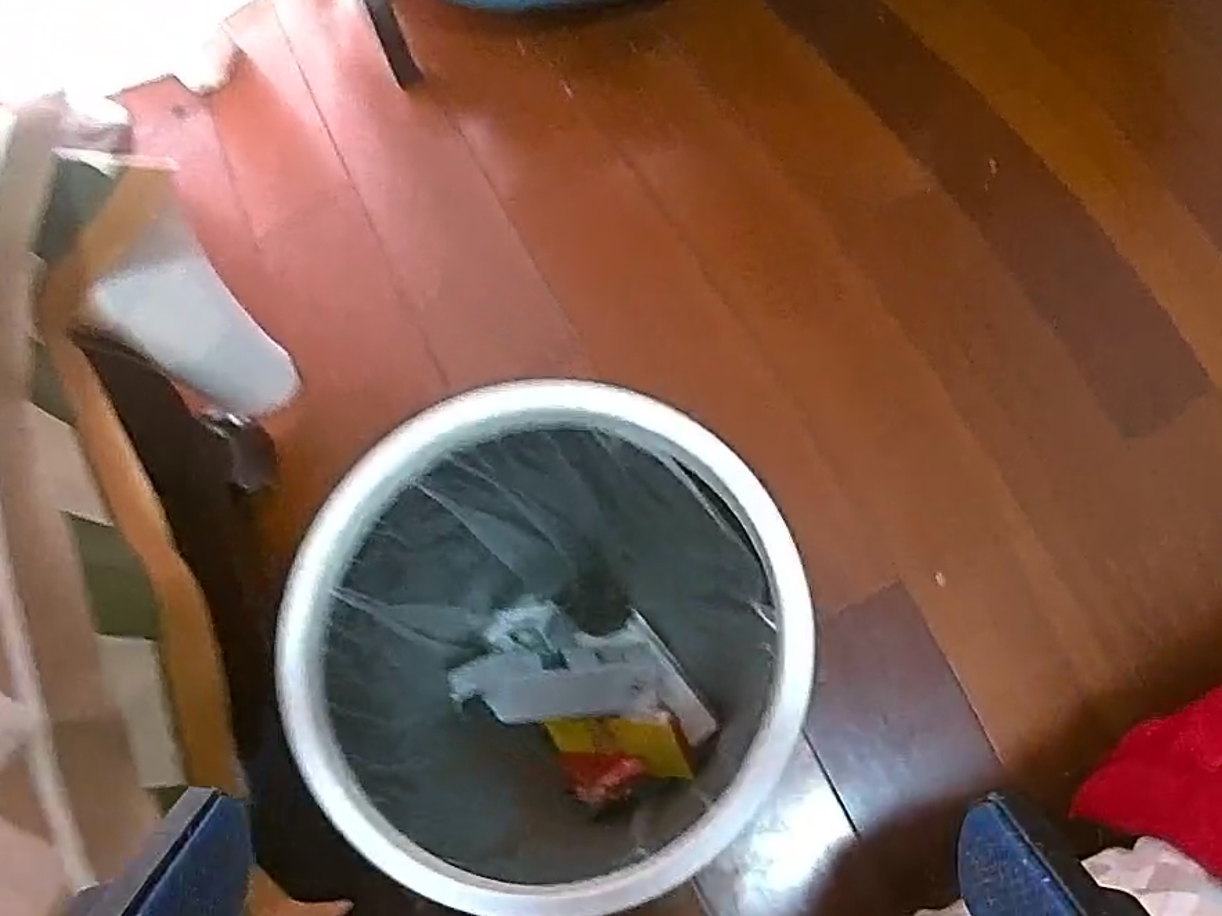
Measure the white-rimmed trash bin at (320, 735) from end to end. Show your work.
Physical size: about 25.4 cm
Edges: (418, 895), (673, 408)
Size in pixels = sqrt((673 - 418)^2 + (895 - 408)^2) = 550 px
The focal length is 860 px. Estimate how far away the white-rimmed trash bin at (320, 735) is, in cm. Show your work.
Distance = focal length * physical size / size in pixels = 860 * 25.4 / 550 = 39.7 cm
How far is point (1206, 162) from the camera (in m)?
0.67
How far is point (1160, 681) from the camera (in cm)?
57.5
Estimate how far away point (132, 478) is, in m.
0.46
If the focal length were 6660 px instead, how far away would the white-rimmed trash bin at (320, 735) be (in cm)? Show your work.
Distance = focal length * physical size / size in pixels = 6660 * 25.4 / 550 = 307.6 cm
